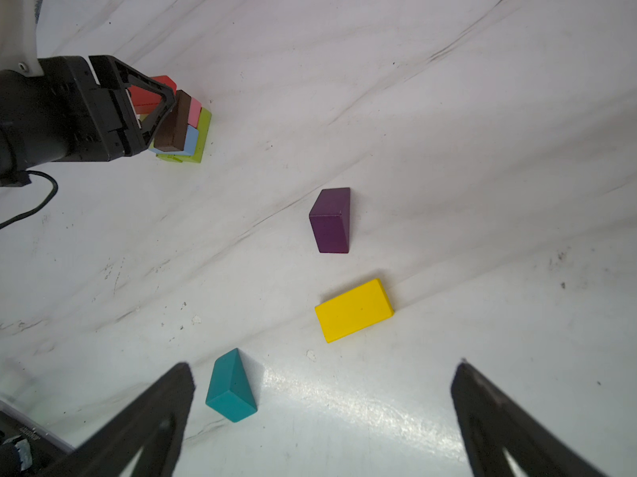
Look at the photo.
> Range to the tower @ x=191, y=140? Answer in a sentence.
Its depth is about 301 millimetres.
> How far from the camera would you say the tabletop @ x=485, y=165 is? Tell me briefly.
Depth: 210 millimetres.
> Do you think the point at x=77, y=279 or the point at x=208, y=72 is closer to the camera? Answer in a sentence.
The point at x=208, y=72 is in front.
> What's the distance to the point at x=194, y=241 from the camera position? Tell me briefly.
Approximately 313 millimetres.
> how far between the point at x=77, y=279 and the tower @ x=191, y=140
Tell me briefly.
Around 268 millimetres, point to point.
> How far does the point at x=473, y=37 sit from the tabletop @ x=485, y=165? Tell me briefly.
Just about 108 millimetres.
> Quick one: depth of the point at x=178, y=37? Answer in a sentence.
The point at x=178, y=37 sits about 361 millimetres away.
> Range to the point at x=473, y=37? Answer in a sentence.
It's about 221 millimetres away.
